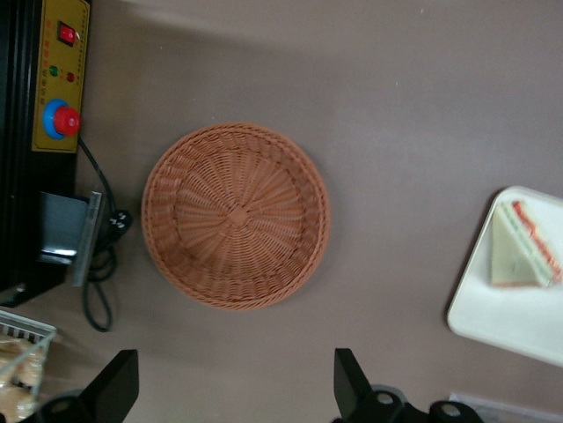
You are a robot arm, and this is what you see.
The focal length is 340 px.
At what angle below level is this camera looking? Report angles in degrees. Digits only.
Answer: 82
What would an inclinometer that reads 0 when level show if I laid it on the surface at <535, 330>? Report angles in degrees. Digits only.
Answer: 1
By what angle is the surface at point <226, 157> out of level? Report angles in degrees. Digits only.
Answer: 11
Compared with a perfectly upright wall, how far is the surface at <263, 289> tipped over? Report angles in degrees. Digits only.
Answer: 44
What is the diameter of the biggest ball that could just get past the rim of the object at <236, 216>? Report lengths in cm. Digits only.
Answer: 26.8
